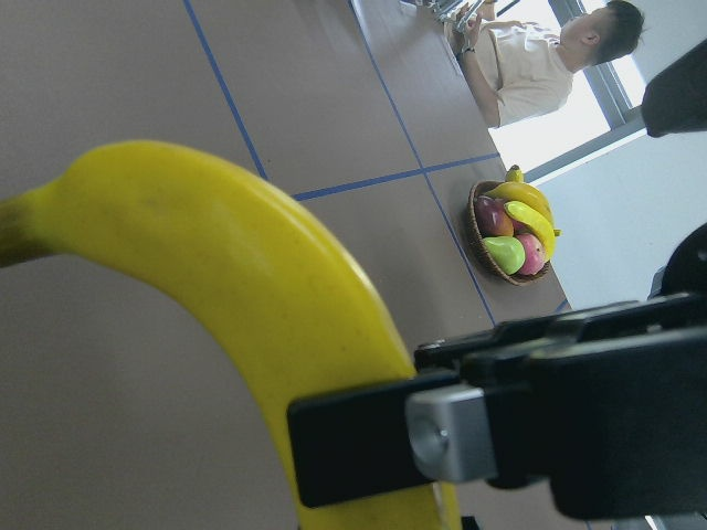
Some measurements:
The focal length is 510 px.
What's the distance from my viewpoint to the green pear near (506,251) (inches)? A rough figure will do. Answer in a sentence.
The camera is separated from the green pear near (506,251) by 38 in.
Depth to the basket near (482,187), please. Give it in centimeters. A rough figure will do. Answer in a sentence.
The basket near (482,187) sits 105 cm from the camera.
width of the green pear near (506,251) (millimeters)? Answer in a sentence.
The real width of the green pear near (506,251) is roughly 62 mm.
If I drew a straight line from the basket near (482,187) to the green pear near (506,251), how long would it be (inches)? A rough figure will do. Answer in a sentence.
A string stretched from the basket near (482,187) to the green pear near (506,251) would measure 6 in.
